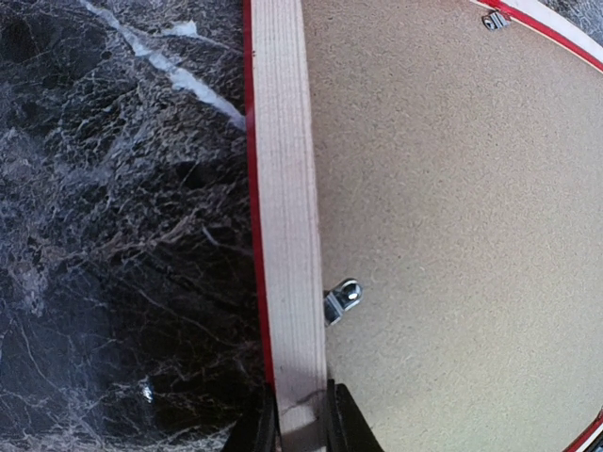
### How far away does pixel (262, 52) sit from the point where this was shot?
Pixel (262, 52) sits 8.5 cm from the camera.

### Which is further off, pixel (367, 189) or pixel (558, 231)?
Between pixel (367, 189) and pixel (558, 231), the more distant from the lens is pixel (558, 231).

### Estimate the camera's range to pixel (287, 290).
Pixel (287, 290) has a depth from the camera of 8.6 cm.

### Compute the depth of pixel (231, 201) in camera coordinates.
In this image, the depth of pixel (231, 201) is roughly 9.7 cm.

### At what distance from the camera does pixel (142, 357) appear?
Looking through the camera, pixel (142, 357) is about 9.2 cm away.

### What is the distance between the camera and pixel (382, 169)?
Pixel (382, 169) has a depth from the camera of 10.6 cm.

### How much distance lies between pixel (382, 169) and pixel (142, 357), point to point?
Straight-line distance, pixel (382, 169) to pixel (142, 357): 10.2 cm.

### Pixel (262, 52) is how far from pixel (231, 201)?
A straight line from pixel (231, 201) to pixel (262, 52) would be 4.6 cm long.

